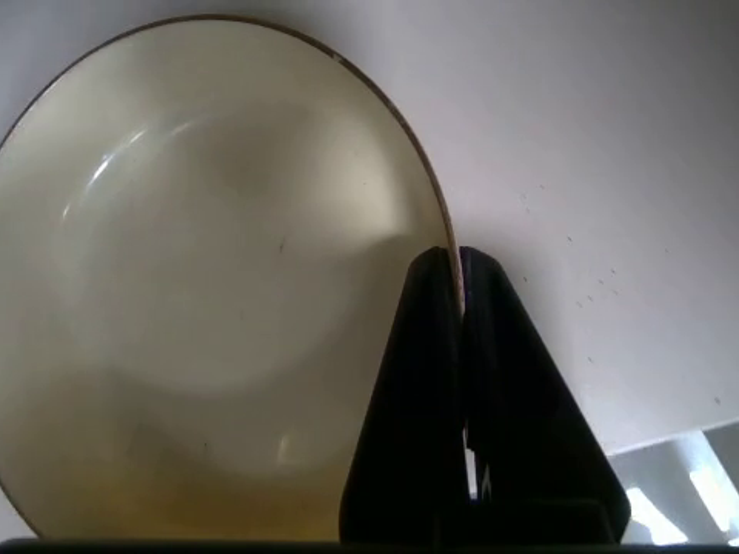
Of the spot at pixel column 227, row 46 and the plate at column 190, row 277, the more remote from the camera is the plate at column 190, row 277.
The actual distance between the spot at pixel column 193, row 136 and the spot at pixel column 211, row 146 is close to 0.3 in.
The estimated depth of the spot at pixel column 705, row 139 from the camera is 5.9 in.
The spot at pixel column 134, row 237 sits 7.0 in from the camera.
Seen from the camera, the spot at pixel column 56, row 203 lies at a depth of 7.0 in.
